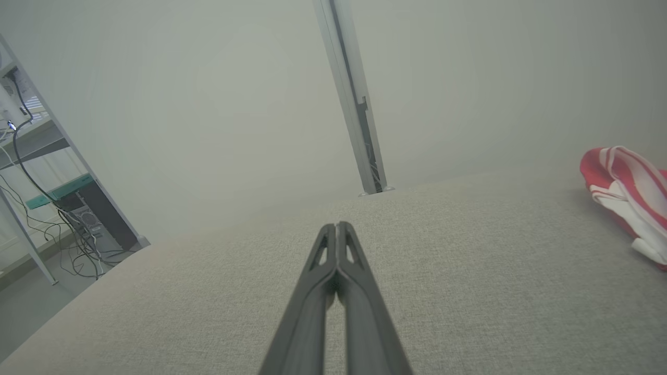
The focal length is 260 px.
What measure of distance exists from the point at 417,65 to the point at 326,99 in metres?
0.229

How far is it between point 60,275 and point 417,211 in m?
1.843

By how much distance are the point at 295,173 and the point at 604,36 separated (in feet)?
2.510

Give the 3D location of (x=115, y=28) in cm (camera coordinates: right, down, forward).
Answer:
(-56.3, -40.9, 63.7)

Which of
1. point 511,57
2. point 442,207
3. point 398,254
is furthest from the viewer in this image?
point 511,57

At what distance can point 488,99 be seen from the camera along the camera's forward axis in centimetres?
58.3

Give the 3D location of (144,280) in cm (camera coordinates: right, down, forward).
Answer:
(-30.7, 15.5, 40.8)

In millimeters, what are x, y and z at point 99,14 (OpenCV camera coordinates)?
(-598, -441, 620)

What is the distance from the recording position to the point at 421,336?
0.193 m

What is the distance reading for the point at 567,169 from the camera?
0.345 meters

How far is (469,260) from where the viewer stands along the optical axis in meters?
0.242

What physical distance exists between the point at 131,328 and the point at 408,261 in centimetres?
34.2

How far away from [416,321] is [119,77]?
92.9 centimetres

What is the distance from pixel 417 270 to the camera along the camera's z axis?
0.250m

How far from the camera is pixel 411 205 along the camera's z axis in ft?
1.221

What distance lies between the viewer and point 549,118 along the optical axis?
570mm

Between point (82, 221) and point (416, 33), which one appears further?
point (82, 221)

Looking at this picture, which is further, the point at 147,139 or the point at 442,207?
the point at 147,139

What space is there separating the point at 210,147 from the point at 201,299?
0.565 metres

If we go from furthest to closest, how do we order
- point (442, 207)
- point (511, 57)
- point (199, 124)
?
point (199, 124) → point (511, 57) → point (442, 207)

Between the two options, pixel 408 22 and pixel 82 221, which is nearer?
pixel 408 22

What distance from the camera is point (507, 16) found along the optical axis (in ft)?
1.669

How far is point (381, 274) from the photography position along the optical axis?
26.0cm
